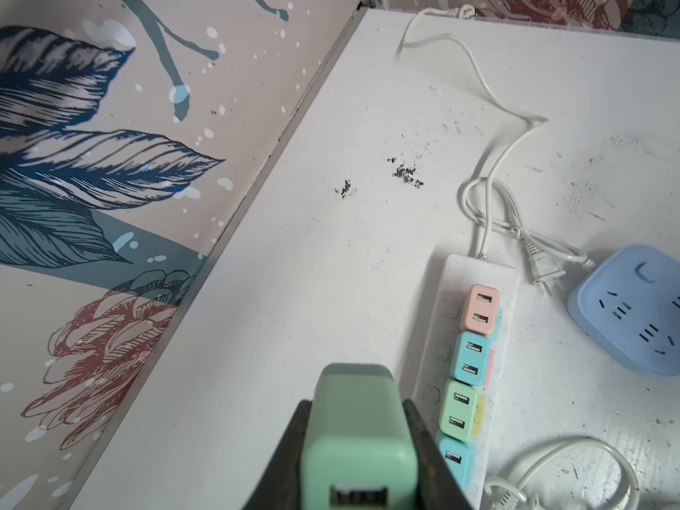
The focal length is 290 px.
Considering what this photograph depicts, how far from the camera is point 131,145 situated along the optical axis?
360 mm

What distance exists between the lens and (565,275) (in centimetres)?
30.7

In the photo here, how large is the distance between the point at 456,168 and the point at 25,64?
0.462 meters

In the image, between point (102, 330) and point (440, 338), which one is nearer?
point (440, 338)

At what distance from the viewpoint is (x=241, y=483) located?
1.166 ft

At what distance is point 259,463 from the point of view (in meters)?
0.355

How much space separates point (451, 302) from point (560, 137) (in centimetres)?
25.4

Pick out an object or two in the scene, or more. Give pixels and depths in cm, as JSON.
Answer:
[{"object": "blue square socket", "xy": [651, 309], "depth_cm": 25.1}, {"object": "green plug", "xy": [360, 442], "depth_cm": 6.2}]

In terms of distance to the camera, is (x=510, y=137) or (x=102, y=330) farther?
(x=102, y=330)

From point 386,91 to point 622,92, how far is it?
0.314 metres

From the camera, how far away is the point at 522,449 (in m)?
0.277

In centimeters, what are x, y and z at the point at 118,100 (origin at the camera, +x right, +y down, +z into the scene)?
(-24.8, -16.3, 33.3)

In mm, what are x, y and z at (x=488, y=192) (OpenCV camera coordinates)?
(188, -73, 349)

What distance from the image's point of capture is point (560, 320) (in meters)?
0.297

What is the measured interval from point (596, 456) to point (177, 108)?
0.588 metres

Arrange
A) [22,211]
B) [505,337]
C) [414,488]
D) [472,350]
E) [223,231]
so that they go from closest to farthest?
[414,488] → [472,350] → [505,337] → [22,211] → [223,231]

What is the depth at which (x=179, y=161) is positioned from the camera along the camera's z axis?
0.413m

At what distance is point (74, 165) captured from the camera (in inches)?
12.80
